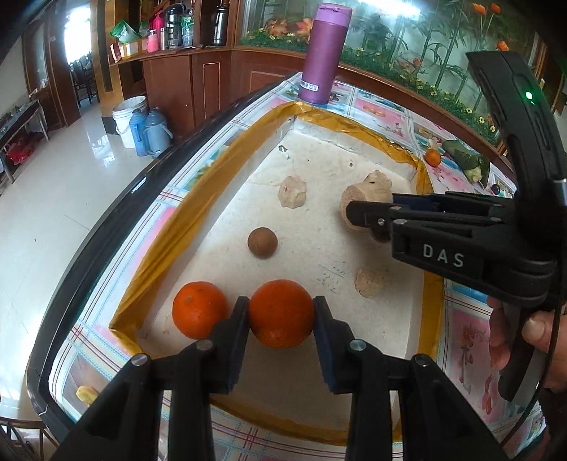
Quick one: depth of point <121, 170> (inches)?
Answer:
About 48.8 in
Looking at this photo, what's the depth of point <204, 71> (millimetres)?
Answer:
About 1008 mm
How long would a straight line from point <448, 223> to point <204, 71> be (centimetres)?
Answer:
About 142.5 cm
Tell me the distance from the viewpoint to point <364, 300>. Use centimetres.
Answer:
About 15.4 cm
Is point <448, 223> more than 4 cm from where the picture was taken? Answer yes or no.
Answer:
Yes
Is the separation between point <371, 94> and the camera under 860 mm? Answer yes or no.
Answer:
Yes
